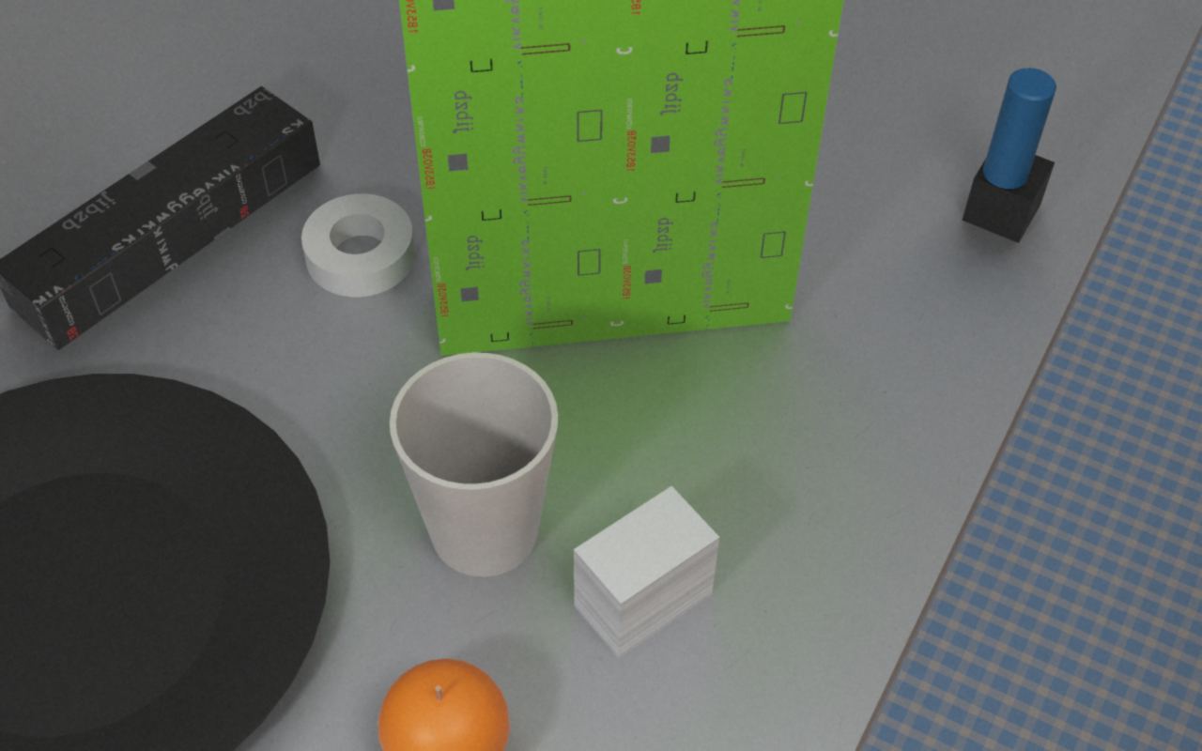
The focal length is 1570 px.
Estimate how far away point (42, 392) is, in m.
0.851
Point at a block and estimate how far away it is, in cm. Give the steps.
Pixel: (644, 571)
Endpoints: (581, 614), (708, 526)
Size in the image = √((708 - 581)² + (614 - 526)²) = 155 px
True size ≈ 8.0 cm
Distance = focal length · true size / size in the image = 1570 · 8.0 / 155 = 81.0 cm
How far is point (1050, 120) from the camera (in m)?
1.011
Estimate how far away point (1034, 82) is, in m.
0.872
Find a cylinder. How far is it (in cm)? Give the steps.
Pixel: (1019, 128)
Endpoints: (1002, 187), (1036, 69)
Size in the image = √((1036 - 1002)² + (187 - 69)²) = 123 px
True size ≈ 7.4 cm
Distance = focal length · true size / size in the image = 1570 · 7.4 / 123 = 94.5 cm
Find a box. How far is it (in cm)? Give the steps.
Pixel: (157, 217)
Endpoints: (16, 313), (300, 113)
Size in the image = √((300 - 16)² + (313 - 113)²) = 347 px
True size ≈ 20.3 cm
Distance = focal length · true size / size in the image = 1570 · 20.3 / 347 = 91.8 cm
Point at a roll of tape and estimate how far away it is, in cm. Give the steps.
Pixel: (365, 266)
Endpoints: (304, 254), (412, 236)
Size in the image = √((412 - 304)² + (254 - 236)²) = 109 px
True size ≈ 6.3 cm
Distance = focal length · true size / size in the image = 1570 · 6.3 / 109 = 90.7 cm
